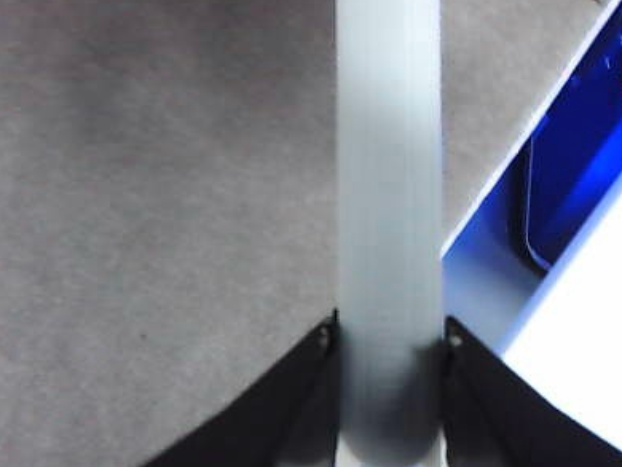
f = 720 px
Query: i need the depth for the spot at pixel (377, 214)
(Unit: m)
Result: Around 0.114 meters.
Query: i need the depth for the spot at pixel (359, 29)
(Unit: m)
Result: 0.112 meters.
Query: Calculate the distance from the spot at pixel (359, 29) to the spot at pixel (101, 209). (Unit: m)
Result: The distance is about 0.205 meters.
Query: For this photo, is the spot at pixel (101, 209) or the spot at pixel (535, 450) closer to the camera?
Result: The spot at pixel (535, 450) is nearer.
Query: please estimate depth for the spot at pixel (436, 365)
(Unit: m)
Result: Somewhere near 0.119 meters.
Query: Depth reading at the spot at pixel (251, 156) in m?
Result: Estimated at 0.279 meters.
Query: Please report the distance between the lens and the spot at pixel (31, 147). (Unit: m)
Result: Around 0.297 meters.
